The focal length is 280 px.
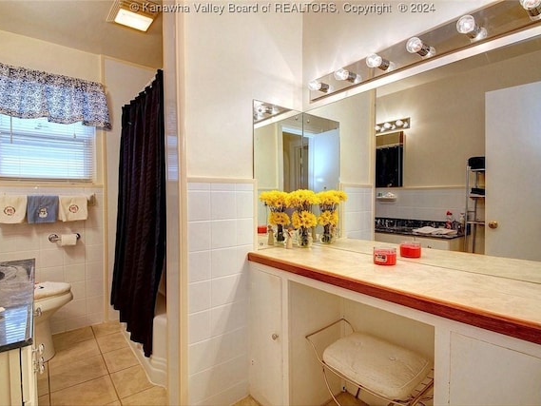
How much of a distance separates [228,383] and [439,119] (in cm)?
171

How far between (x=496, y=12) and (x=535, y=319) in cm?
112

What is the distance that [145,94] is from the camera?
1.97 metres

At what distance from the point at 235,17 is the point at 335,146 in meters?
0.93

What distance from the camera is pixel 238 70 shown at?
1.57 m

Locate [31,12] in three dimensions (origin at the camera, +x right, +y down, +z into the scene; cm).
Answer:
(-166, -133, 205)

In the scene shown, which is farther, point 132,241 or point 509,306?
point 132,241

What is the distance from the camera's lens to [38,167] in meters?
2.41

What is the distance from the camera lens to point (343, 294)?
1.09 metres

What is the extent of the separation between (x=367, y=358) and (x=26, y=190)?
2.72 meters

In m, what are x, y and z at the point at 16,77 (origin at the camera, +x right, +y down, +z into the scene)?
(-1.92, -0.95, 2.24)

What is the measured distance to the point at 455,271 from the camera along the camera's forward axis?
111cm

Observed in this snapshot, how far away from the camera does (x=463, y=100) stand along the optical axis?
119cm

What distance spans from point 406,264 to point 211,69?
134cm

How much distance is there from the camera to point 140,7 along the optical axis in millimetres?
1919

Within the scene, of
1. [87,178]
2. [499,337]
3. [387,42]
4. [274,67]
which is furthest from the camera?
[87,178]

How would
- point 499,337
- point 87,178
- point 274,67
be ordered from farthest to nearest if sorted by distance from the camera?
point 87,178 > point 274,67 > point 499,337

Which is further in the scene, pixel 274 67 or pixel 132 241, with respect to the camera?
pixel 132 241

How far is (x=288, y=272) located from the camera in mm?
1337

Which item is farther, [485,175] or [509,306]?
[485,175]

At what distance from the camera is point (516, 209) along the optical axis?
1073 mm

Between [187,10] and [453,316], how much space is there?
1.66 m

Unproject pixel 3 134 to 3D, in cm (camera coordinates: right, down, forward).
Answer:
(-207, -53, 229)
